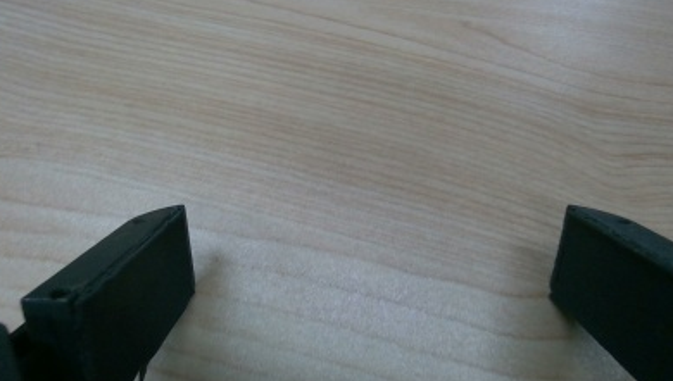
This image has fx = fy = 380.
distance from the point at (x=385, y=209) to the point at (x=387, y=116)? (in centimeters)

3.3 centimeters.

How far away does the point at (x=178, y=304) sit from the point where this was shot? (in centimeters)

8.4 centimeters.

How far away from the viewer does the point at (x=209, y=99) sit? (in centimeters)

12.5 centimeters.

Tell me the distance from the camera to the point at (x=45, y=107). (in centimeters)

12.4 centimeters.

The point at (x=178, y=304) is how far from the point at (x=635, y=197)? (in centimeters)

12.6 centimeters.

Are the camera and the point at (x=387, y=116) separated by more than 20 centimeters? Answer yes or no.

No.

